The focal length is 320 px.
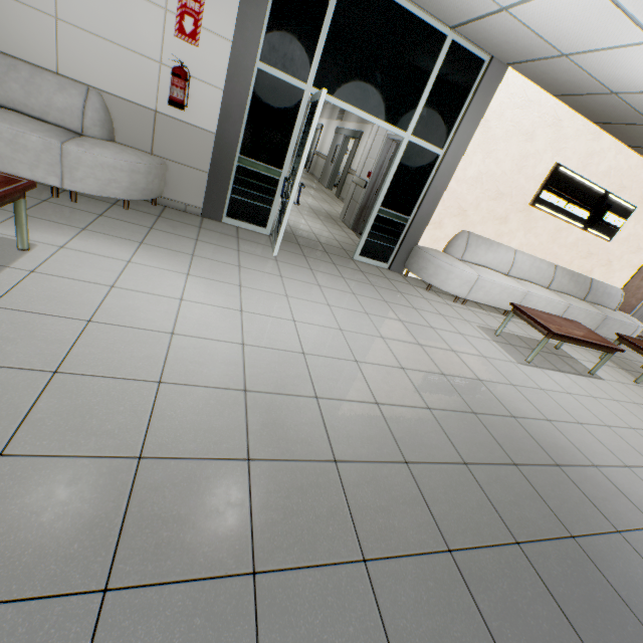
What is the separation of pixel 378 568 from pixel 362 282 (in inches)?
147

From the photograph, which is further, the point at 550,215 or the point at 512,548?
the point at 550,215

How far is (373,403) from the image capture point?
2.42 metres

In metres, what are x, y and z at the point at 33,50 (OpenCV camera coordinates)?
(-3.11, -2.92, 3.47)

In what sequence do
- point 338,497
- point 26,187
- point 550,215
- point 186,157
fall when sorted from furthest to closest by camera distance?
point 550,215, point 186,157, point 26,187, point 338,497

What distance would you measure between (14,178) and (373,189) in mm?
6491

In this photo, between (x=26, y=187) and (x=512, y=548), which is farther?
(x=26, y=187)

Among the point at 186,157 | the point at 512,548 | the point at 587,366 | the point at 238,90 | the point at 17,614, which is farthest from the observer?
the point at 587,366

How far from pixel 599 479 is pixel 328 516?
2.50 metres

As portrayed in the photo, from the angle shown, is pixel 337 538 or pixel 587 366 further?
pixel 587 366

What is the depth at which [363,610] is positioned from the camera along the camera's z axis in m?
1.28

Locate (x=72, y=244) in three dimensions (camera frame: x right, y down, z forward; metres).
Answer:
(-2.18, -0.67, 2.82)

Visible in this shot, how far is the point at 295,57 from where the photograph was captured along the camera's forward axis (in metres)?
4.04

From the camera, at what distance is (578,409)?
144 inches

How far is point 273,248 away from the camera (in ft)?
14.6

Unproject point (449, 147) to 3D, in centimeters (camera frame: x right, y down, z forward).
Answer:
(198, -269, 496)

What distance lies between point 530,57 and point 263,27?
3.34 meters

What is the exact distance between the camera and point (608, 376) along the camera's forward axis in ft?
16.9

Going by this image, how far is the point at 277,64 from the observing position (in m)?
4.03

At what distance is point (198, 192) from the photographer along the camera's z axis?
15.0 feet

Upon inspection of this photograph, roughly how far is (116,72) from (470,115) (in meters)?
4.71

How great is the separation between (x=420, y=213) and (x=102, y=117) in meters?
4.58

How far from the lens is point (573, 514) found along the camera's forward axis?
85.4 inches
